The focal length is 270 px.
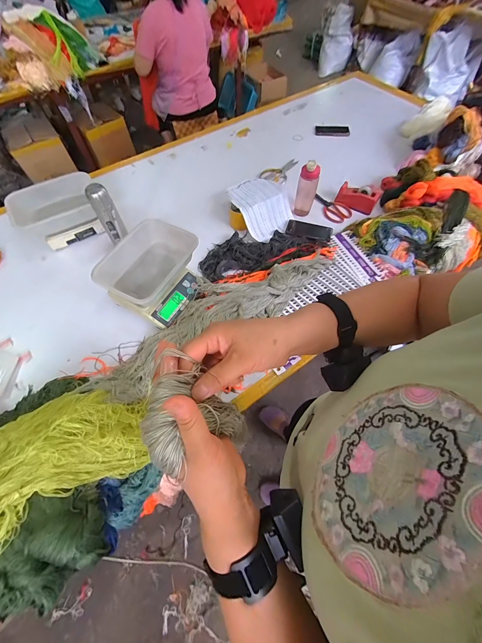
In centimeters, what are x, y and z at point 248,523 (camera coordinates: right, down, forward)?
(0.7, 18.9, 25.3)

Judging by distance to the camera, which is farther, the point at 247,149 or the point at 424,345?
the point at 247,149

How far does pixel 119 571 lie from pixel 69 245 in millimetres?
1220

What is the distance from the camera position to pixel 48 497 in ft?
1.64

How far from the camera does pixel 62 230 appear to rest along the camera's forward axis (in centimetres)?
95.9

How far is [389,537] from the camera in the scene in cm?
18.0

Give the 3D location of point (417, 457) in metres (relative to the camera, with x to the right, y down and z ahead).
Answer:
(0.129, 0.099, 0.198)

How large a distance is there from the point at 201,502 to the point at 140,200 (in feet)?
4.80

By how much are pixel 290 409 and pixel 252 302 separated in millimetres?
747

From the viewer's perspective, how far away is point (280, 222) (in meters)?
1.06

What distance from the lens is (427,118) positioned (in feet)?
4.59

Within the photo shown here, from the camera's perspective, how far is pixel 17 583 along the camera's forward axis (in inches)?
17.78

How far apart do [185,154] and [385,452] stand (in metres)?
1.52

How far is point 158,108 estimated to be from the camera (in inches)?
82.79

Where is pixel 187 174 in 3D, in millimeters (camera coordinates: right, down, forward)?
(-276, -763, 1407)

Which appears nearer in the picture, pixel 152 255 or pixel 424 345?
pixel 424 345

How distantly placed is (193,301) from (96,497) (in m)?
0.53

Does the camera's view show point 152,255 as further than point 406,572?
Yes

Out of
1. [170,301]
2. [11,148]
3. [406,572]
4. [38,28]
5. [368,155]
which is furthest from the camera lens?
[11,148]

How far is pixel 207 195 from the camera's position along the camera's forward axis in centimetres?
150.2

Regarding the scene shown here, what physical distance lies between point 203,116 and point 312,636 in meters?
2.71

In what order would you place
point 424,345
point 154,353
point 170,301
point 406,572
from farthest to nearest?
1. point 170,301
2. point 154,353
3. point 424,345
4. point 406,572

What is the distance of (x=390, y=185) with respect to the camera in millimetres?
1118
